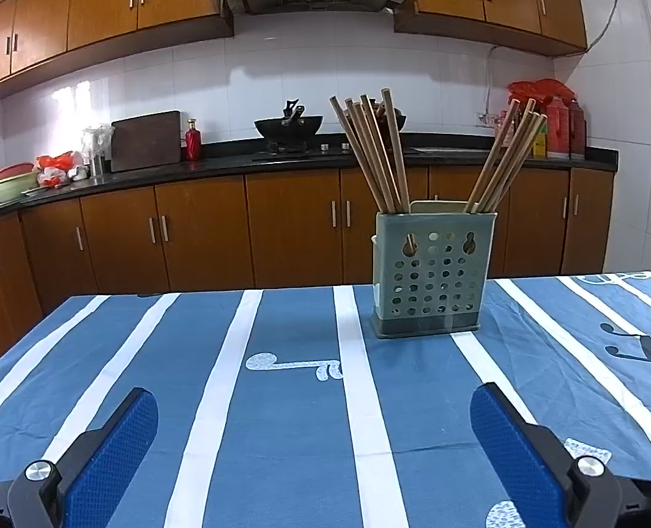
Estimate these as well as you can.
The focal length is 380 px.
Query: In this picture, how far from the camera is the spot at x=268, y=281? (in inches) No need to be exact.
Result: Its depth is about 64 in.
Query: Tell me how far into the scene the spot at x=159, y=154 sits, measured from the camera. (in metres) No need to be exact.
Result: Estimated at 1.86 m.
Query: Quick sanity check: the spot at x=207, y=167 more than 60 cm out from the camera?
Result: Yep.
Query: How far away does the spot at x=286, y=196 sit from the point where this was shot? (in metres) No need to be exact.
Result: The camera is 1.51 m from the spot at x=286, y=196.
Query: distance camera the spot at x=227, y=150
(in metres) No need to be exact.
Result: Its depth is about 1.94 m.
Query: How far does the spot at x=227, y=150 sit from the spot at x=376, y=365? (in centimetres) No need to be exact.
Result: Somewhere around 182 cm.
